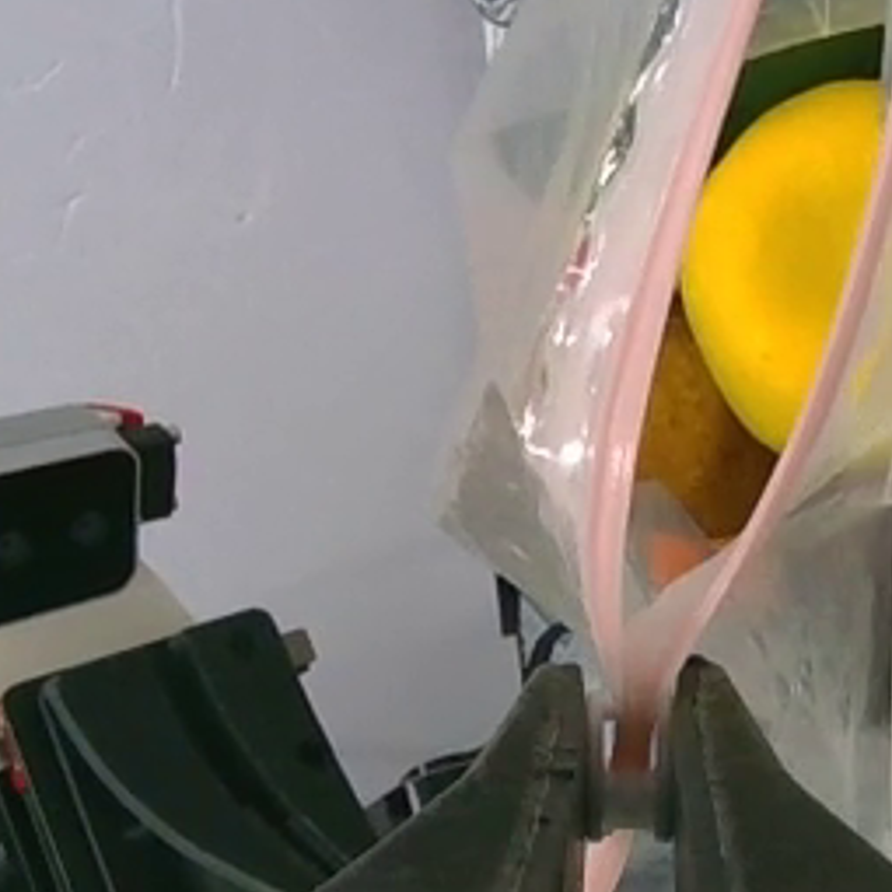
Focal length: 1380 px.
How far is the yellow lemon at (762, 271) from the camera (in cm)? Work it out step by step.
True size: about 6.0 cm
Edges: (727, 398), (815, 88)
Size in pixels = sqrt((815 - 727)^2 + (398 - 88)^2) = 322 px
Depth = focal length * true size / size in pixels = 1380 * 6.0 / 322 = 25.7 cm
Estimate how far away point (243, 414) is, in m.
0.74
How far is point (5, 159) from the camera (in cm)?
65.7
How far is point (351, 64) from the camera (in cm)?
69.9
